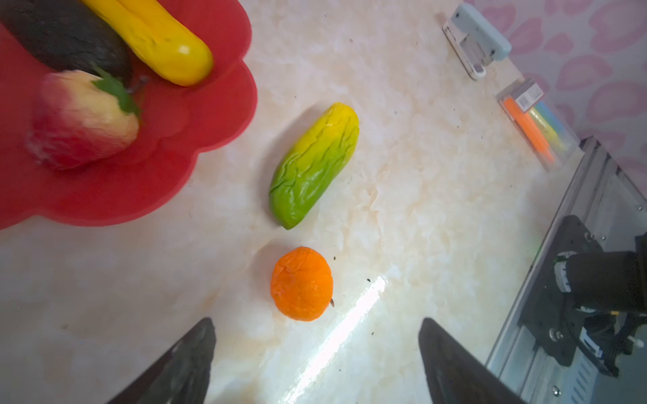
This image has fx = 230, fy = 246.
Which way, right or left, should the red scalloped fruit bowl at (106, 192) be shifted to be centred horizontally in the image?

right

Is the end effector positioned to the left of the dark avocado at (61, 32)?

no

Does moving the gripper forward 20 centimeters result in the fingertips passing the dark avocado at (61, 32)?

yes

